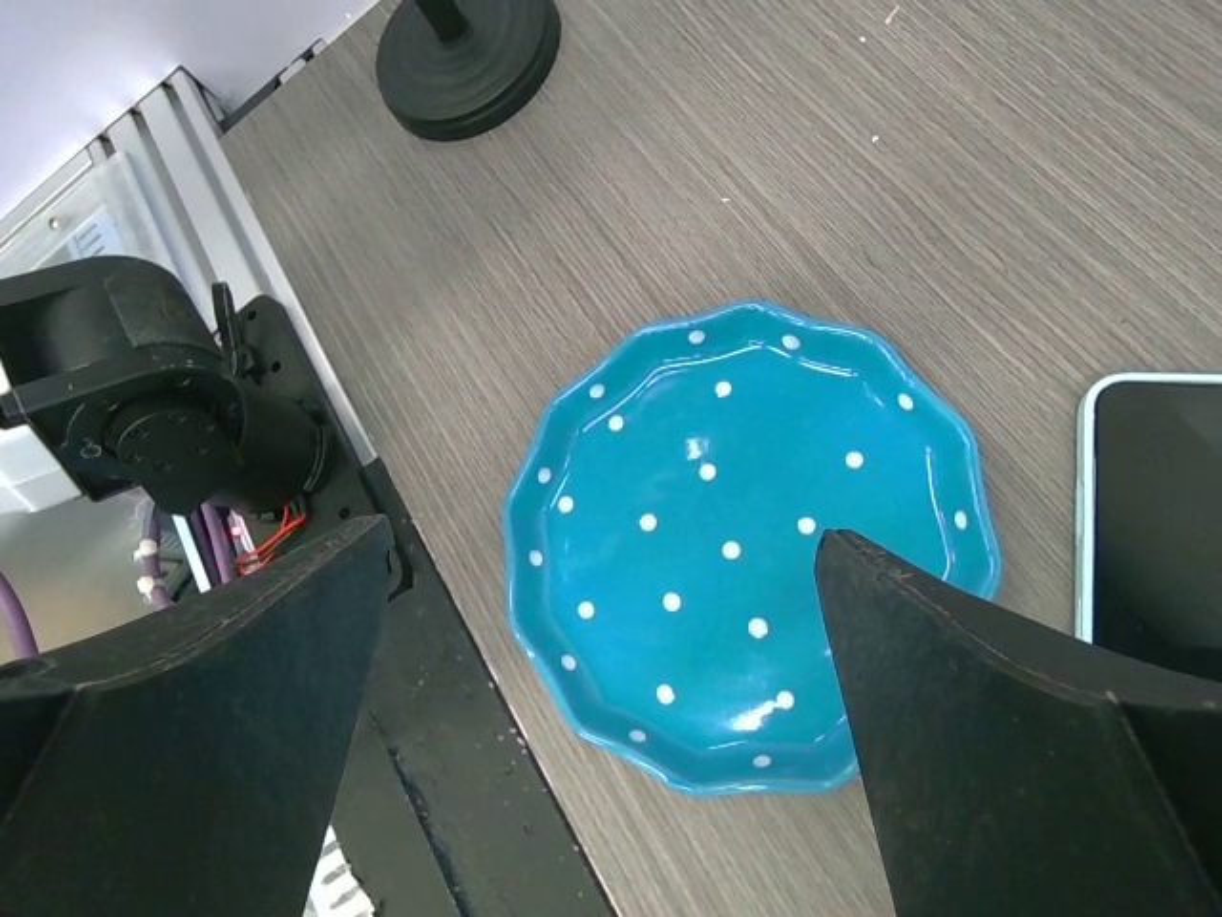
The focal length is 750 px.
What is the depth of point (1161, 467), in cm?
26.9
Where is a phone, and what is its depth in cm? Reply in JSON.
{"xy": [1154, 526], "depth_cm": 26.6}
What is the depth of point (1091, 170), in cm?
31.0
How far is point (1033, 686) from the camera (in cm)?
7.4
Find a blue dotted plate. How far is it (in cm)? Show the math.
Position in the image: (747, 537)
Endpoints: (586, 737), (891, 346)
Span in pixels = sqrt((891 - 586)^2 + (737 - 346)^2) = 496 px
Real span: about 19.7 cm
Depth = focal length * real span / span in pixels = 750 * 19.7 / 496 = 29.8 cm
